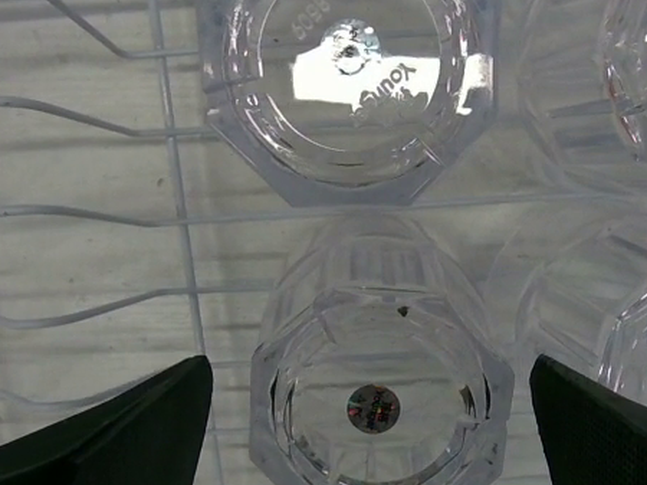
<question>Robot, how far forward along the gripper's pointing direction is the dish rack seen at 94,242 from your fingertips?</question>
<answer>About 3.4in</answer>
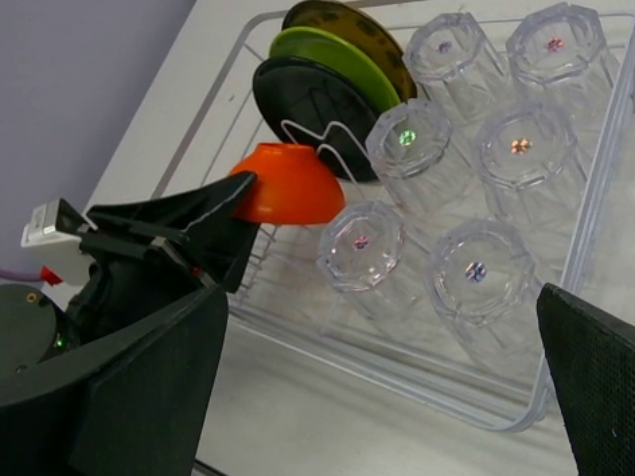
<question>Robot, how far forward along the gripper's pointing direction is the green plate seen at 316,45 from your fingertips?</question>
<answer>About 11.9in</answer>
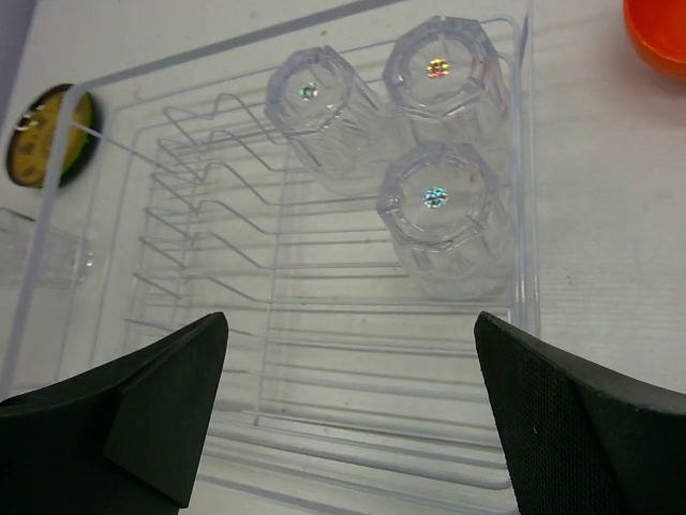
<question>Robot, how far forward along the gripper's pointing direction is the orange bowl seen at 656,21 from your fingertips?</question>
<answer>About 8.7in</answer>
